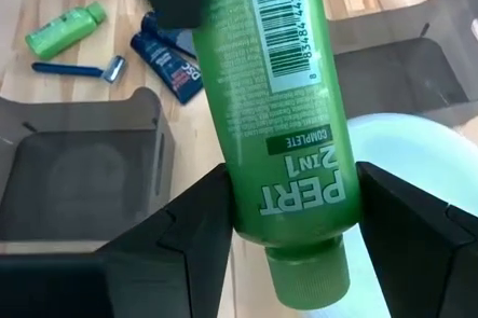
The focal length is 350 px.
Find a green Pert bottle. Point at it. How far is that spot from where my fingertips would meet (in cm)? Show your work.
Where the fingertips would meet: pixel (301, 182), depth ≈ 10.9 cm
Green Pert bottle: pixel (275, 104), depth ≈ 8.5 cm
Ahead = object depth - fingertip depth = 8.5 - 10.9 = -2.4 cm
Right of the fingertips ≈ -0.9 cm
Down from the fingertips ≈ -2.3 cm
Total distance = sqrt(ahead^2 + right^2 + down^2) = sqrt((-2.4)^2 + (-0.9)^2 + (-2.3)^2) = 3.4 cm
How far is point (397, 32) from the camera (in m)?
0.419
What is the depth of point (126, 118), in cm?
37.2
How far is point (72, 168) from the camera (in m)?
0.375
